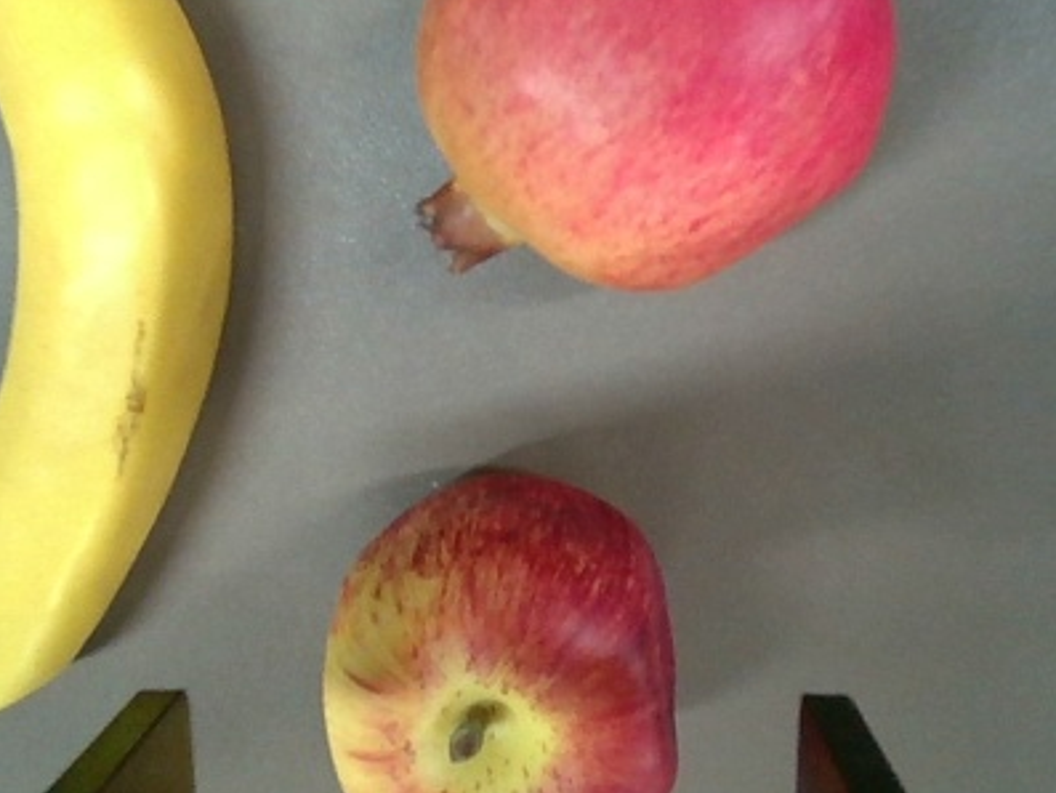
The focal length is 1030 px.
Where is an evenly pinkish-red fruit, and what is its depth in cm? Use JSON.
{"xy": [658, 43], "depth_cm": 14.2}
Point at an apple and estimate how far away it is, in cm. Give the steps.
Location: (498, 682)
Edges: (322, 682), (673, 670)
Apparent size = √((673 - 322)² + (682 - 670)²) = 351 px
True size ≈ 6.3 cm
Depth = focal length · true size / apparent size = 1030 · 6.3 / 351 = 18.5 cm
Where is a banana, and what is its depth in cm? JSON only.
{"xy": [73, 270], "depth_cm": 19.5}
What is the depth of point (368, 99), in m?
0.219
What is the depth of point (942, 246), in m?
0.213
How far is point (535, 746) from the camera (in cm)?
17.7
